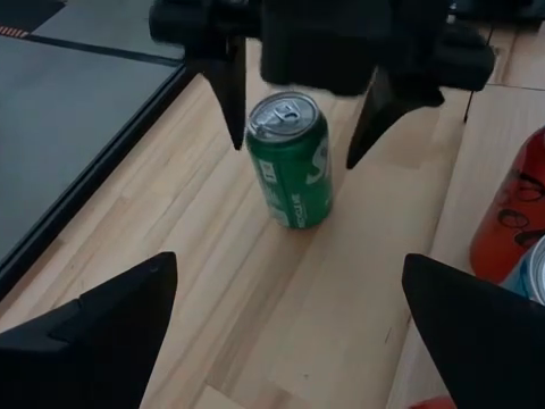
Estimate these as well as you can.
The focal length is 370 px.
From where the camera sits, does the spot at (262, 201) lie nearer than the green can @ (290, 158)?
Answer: No
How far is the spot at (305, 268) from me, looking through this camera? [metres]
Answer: 0.339 metres
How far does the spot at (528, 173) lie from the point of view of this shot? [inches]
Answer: 7.1 inches
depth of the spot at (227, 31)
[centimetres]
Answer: 19.8 centimetres
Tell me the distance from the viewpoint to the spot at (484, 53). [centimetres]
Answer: 18.7 centimetres
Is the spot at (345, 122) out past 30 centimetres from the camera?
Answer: Yes
